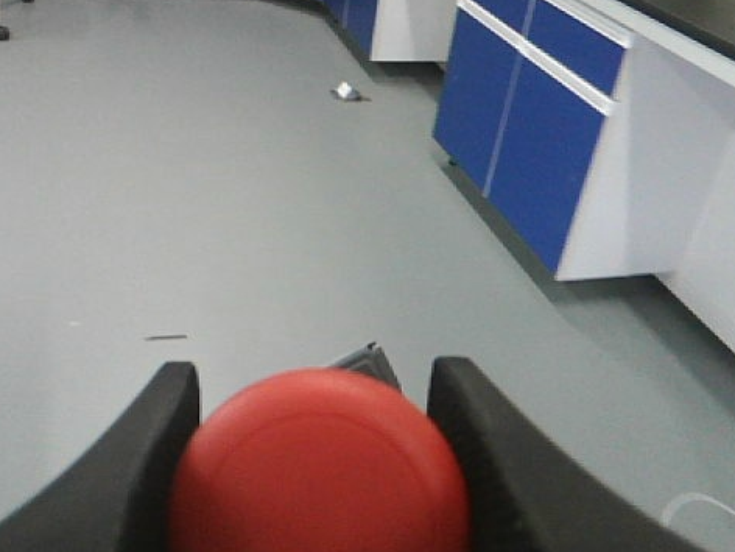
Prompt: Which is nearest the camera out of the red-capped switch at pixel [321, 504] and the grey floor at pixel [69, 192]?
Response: The red-capped switch.

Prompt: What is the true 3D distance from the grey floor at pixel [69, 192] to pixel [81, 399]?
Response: 0.79 m.

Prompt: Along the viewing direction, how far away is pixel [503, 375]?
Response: 1.71 m.

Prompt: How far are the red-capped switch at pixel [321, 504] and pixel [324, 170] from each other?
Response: 2.29 m.

